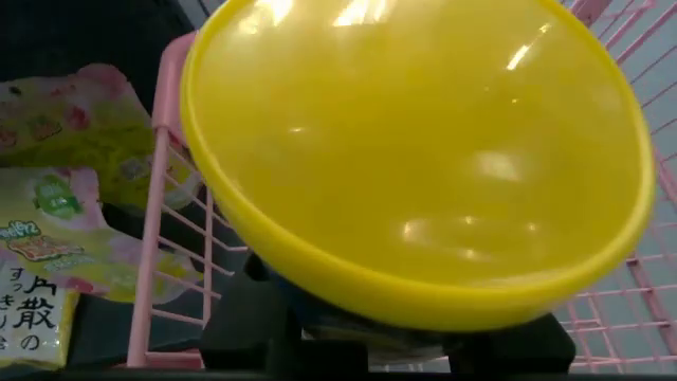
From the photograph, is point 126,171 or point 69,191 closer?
point 69,191

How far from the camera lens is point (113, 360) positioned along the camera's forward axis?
1.267ft

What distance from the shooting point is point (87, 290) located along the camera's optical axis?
0.35 metres

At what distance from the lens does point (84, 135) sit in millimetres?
311

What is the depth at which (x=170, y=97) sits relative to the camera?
0.23 meters

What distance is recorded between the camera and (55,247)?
289 millimetres

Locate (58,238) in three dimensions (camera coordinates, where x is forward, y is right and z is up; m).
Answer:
(0.273, -0.217, -0.037)

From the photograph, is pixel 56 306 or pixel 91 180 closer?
pixel 91 180

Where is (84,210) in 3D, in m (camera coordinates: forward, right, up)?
(0.248, -0.179, -0.013)

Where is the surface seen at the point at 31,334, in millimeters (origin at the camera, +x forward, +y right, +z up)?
(381, -331, -157)

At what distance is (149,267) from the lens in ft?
0.59

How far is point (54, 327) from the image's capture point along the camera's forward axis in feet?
1.26

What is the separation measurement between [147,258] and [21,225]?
172 millimetres

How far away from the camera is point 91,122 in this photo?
30.5cm

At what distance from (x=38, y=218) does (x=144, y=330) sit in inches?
6.68

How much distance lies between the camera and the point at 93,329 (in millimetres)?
391

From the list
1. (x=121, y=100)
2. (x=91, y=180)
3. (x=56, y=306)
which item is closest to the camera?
(x=91, y=180)

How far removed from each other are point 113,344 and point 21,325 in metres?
0.10

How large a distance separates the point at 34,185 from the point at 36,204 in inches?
0.58

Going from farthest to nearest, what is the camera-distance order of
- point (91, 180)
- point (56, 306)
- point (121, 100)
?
point (56, 306)
point (121, 100)
point (91, 180)

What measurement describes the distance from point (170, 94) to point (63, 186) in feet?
0.34

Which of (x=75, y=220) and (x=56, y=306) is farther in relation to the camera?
(x=56, y=306)

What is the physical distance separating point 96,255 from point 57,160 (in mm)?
101
